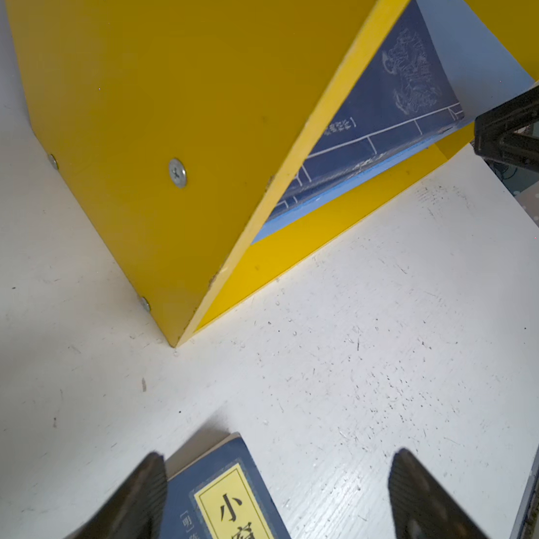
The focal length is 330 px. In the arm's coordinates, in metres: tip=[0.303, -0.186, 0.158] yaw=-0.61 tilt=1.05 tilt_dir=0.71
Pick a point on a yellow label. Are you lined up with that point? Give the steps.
Yellow label: at (231, 512)
Where the gripper would land if it went straight down: (186, 477)
Offset right in the picture ≈ 0.029 m
Offset up in the picture ≈ -0.017 m
Picture right, in the arm's axes = (cos(yaw), sin(yaw)) = (cos(-0.61), sin(-0.61)) = (0.820, -0.573)
Picture up, in the arm's axes = (-sin(yaw), cos(yaw)) = (0.573, 0.820)
Move = offset right × picture right + offset up × picture up = 0.029 × (0.820, -0.573) + (-0.017) × (0.573, 0.820) = (0.014, -0.031) m
Target = tip + move = (0.303, -0.186) + (0.014, -0.031) = (0.317, -0.217) m
Length of the move = √(0.014² + (-0.031)²) = 0.034 m
Lined up (within 0.02 m)? 0.034 ≥ 0.02, so no
